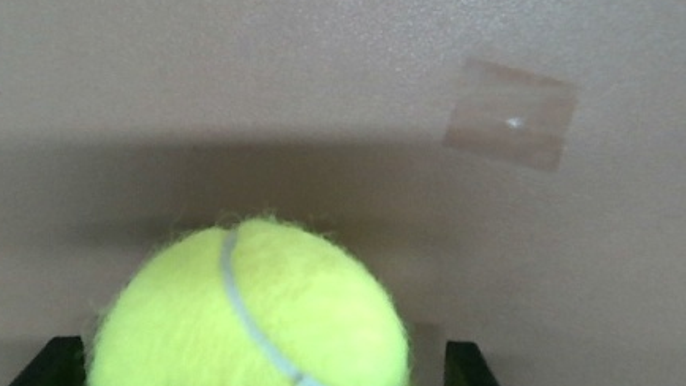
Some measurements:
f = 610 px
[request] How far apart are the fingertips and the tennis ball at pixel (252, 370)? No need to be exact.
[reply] 6 centimeters, roughly.
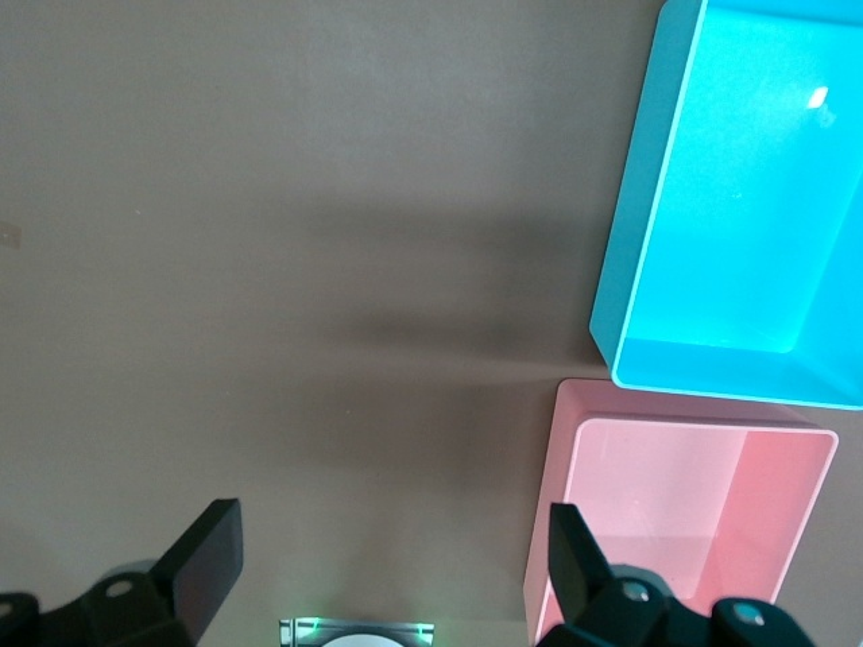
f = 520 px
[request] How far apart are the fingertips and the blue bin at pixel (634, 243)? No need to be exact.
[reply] 34 centimeters, roughly.
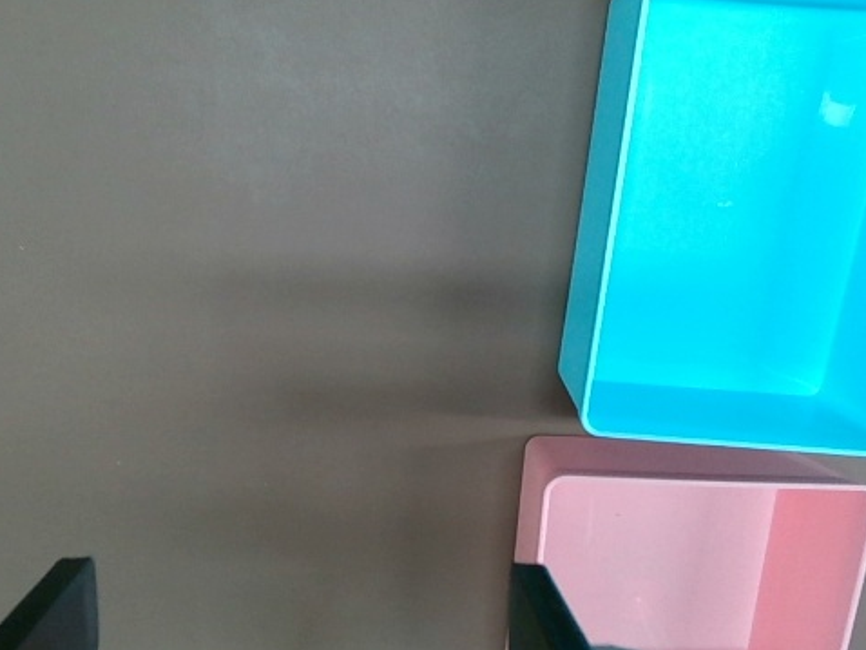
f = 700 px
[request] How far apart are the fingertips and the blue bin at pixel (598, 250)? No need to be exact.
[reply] 38 centimeters, roughly.
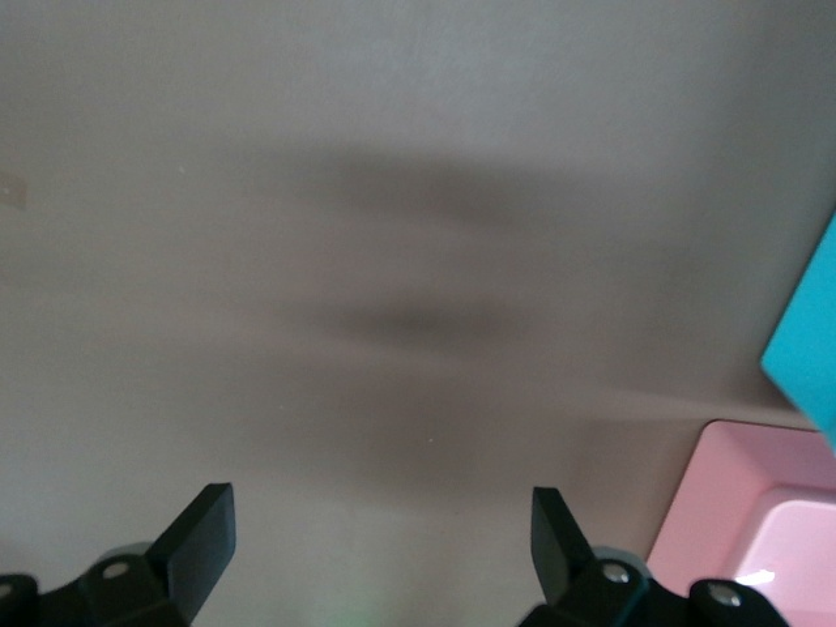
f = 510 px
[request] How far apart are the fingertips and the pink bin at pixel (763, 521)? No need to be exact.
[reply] 29 centimeters, roughly.
